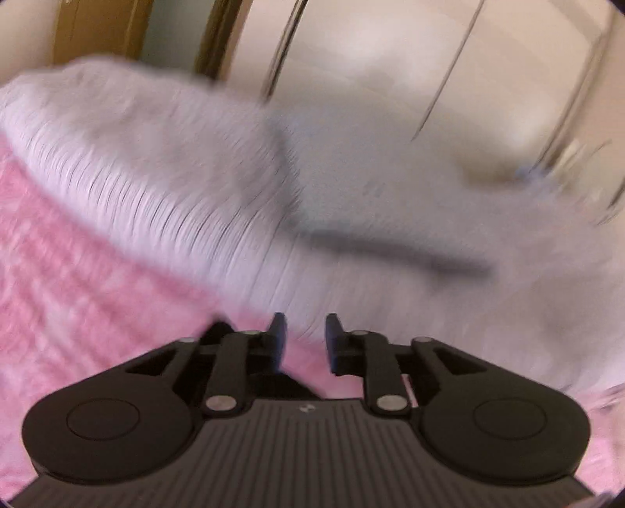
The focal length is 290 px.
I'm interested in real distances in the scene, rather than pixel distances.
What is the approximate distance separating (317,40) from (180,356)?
154.6cm

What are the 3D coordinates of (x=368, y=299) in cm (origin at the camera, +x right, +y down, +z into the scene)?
(6.7, 5.3, 31.5)

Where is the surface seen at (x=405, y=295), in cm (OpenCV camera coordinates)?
(11.4, 5.2, 32.5)

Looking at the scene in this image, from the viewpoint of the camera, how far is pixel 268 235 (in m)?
0.300

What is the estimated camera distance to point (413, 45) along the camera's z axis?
1.130 metres

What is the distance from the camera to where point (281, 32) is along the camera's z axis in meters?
1.152

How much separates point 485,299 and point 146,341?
16.92 inches

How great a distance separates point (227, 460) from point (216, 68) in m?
1.676

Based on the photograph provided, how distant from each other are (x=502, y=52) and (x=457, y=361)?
1696mm

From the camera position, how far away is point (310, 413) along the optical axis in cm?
5.8

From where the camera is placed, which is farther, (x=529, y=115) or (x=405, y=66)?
(x=405, y=66)

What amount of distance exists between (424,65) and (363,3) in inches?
17.70

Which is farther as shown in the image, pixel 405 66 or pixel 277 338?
pixel 405 66

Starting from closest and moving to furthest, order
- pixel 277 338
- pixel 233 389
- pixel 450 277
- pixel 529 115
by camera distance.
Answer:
1. pixel 233 389
2. pixel 277 338
3. pixel 450 277
4. pixel 529 115

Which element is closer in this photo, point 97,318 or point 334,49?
point 97,318

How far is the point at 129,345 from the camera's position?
26.2 centimetres

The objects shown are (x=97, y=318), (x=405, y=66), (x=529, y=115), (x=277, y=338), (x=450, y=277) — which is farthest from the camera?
(x=405, y=66)

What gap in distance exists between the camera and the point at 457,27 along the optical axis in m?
1.008

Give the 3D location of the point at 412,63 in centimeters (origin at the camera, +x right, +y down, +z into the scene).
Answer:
(52.9, -94.7, 118.4)

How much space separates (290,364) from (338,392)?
0.215ft

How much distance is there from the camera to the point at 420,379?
0.258 ft

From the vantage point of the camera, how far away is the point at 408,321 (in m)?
0.316

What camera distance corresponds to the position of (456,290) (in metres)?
0.347
